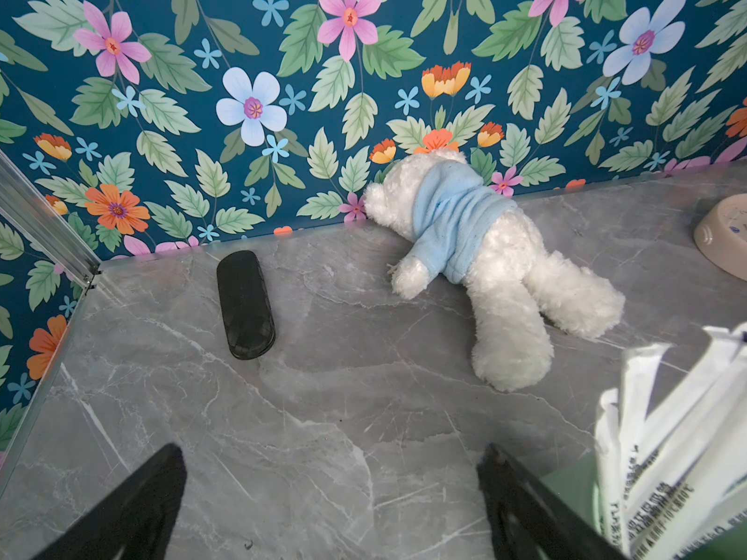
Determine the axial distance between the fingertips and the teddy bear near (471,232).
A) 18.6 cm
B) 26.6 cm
B
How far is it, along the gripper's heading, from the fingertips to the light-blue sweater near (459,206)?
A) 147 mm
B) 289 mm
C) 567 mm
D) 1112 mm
B
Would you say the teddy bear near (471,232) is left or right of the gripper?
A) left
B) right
B
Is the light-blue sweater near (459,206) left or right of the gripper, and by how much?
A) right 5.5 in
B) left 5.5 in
A
